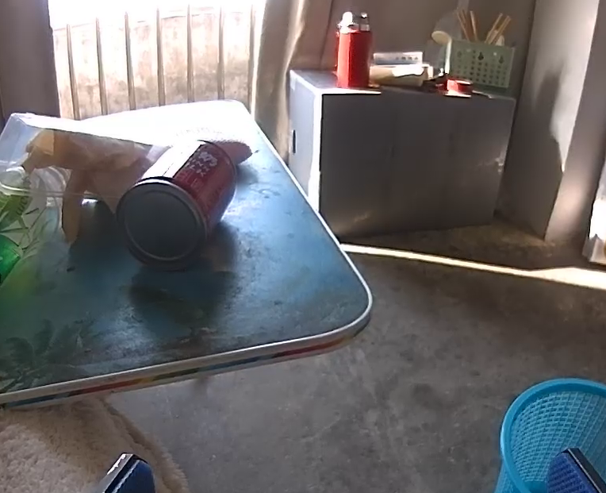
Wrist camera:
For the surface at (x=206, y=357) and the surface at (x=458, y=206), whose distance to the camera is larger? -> The surface at (x=458, y=206), by depth.
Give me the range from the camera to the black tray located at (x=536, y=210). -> I can't see the black tray here.
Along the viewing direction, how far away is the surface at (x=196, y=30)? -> The surface at (x=196, y=30) sits about 214.3 cm away.
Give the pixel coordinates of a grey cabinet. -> (x=404, y=153)
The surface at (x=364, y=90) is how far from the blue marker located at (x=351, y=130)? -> No blue marker in view, so I can't say.
